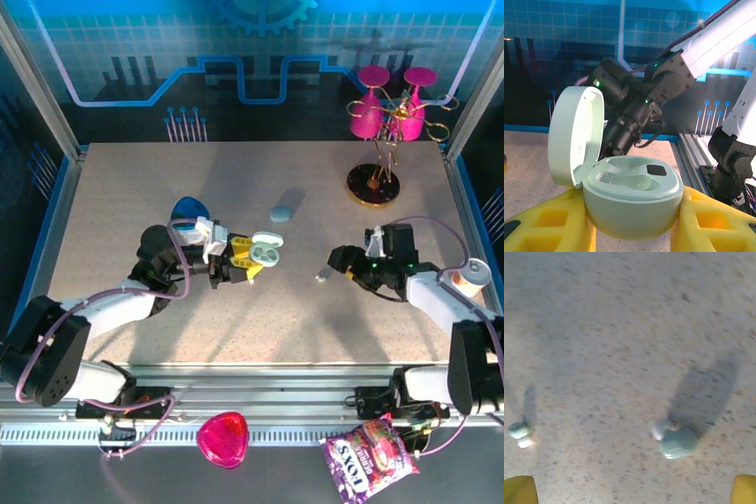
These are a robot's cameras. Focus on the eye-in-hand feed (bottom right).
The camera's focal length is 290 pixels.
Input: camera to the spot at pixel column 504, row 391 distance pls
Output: 31.6 cm
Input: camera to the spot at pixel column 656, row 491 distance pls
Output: 17.9 cm
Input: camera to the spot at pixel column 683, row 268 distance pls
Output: 15.7 cm
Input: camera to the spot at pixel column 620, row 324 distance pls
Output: 19.2 cm
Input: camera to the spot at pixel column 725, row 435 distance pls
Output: 14.7 cm
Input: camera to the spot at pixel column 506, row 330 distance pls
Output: 30.3 cm
